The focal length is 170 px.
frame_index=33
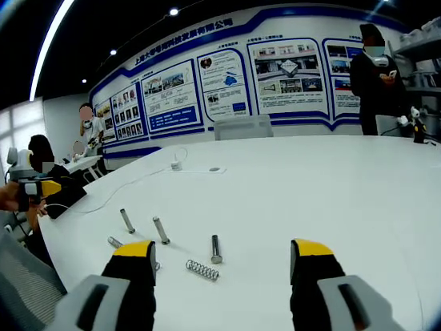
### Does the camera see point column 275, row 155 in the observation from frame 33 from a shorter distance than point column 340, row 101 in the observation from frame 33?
yes

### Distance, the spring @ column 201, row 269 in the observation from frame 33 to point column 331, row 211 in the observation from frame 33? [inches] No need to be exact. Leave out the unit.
10

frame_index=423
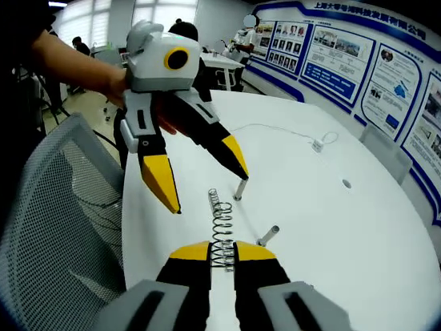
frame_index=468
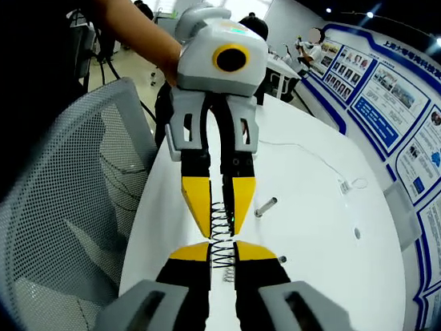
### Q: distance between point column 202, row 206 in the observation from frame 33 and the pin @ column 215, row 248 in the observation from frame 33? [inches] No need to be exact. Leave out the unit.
7

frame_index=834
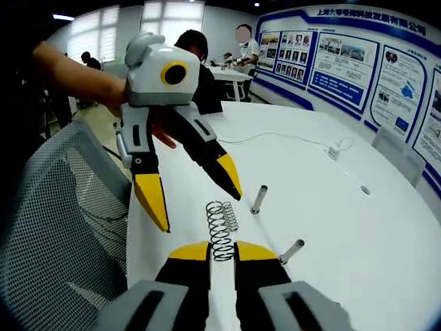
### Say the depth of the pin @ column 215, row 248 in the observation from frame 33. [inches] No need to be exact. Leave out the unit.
9

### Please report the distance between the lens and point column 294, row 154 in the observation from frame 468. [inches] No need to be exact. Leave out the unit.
20

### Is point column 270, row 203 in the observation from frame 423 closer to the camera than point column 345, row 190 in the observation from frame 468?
yes

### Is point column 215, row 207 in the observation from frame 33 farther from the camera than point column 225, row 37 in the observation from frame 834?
no

